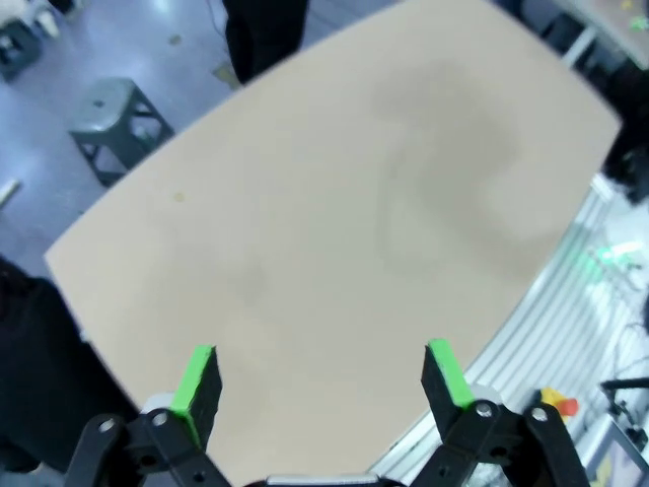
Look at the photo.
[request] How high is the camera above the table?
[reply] It's 51.9 centimeters up.
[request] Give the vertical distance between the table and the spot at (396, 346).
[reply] Its height is 0.0 centimeters.
